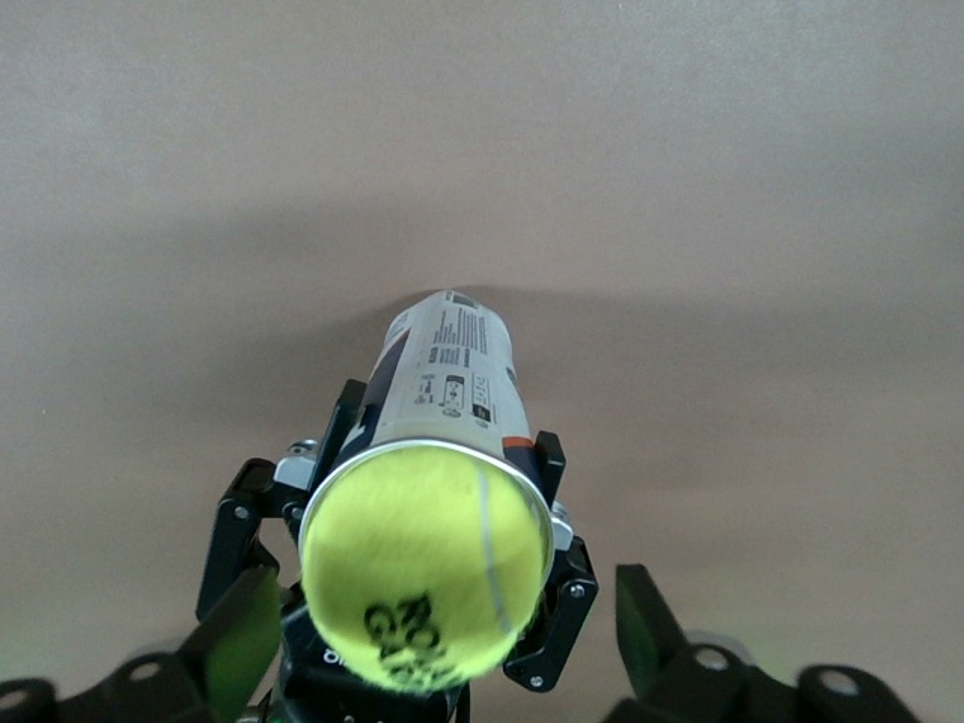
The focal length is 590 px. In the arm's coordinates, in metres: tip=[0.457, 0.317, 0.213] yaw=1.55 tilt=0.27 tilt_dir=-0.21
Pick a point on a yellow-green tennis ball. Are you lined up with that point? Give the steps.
Yellow-green tennis ball: pixel (424, 546)
Spot straight below the gripper: (446, 576)
Error right in the image ≈ -0.005 m
Error up in the image ≈ 0.013 m
Image right, in the arm's axes = (cos(yaw), sin(yaw)) = (cos(1.55), sin(1.55)) = (0.021, 1.000)
Image up, in the arm's axes = (-sin(yaw), cos(yaw)) = (-1.000, 0.021)
Move = error right × image right + error up × image up = -0.005 × (0.021, 1.000) + 0.013 × (-1.000, 0.021) = (-0.013, -0.005) m
Target = tip + move = (0.457, 0.317) + (-0.013, -0.005) = (0.444, 0.312) m
Length of the move = √((-0.013)² + (-0.005)²) = 0.014 m
Lined up (within 0.02 m)? 0.014 < 0.02, so yes
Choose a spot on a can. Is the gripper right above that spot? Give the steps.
Can: pixel (443, 387)
Spot straight below the gripper: (446, 576)
Error right in the image ≈ -0.005 m
Error up in the image ≈ 0.036 m
Image right, in the arm's axes = (cos(yaw), sin(yaw)) = (cos(1.55), sin(1.55)) = (0.021, 1.000)
Image up, in the arm's axes = (-sin(yaw), cos(yaw)) = (-1.000, 0.021)
Move = error right × image right + error up × image up = -0.005 × (0.021, 1.000) + 0.036 × (-1.000, 0.021) = (-0.036, -0.004) m
Target = tip + move = (0.457, 0.317) + (-0.036, -0.004) = (0.421, 0.313) m
Length of the move = √((-0.036)² + (-0.004)²) = 0.036 m
Lined up (within 0.02 m)? 0.036 ≥ 0.02, so no
